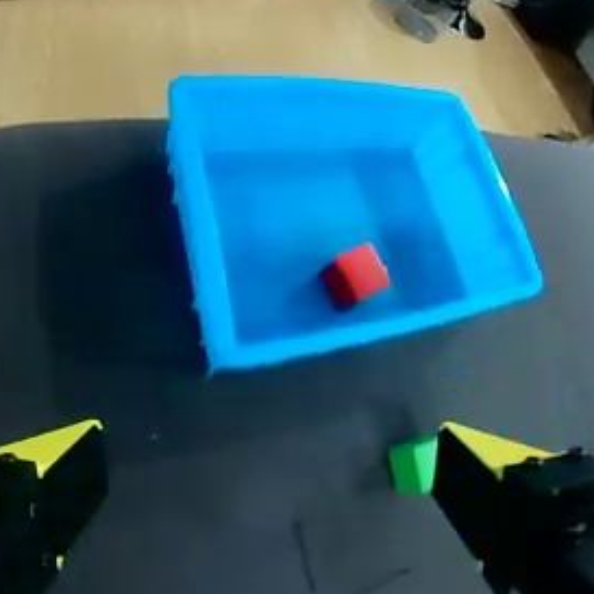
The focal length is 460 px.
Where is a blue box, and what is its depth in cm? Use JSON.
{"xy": [205, 275], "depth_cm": 20.8}
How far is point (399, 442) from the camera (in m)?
0.277
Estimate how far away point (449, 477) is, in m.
0.088
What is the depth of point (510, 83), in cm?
184.0
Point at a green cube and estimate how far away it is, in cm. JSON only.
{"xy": [412, 464], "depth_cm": 25.0}
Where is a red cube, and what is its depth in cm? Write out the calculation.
Pixel: (355, 275)
Opposite edges: (327, 290), (382, 263)
Size in the image = sqrt((382 - 327)**2 + (290 - 263)**2) = 61 px
Physical size ~ 3.9 cm
Distance = focal length * physical size / size in the image = 460 * 3.9 / 61 = 29.4 cm
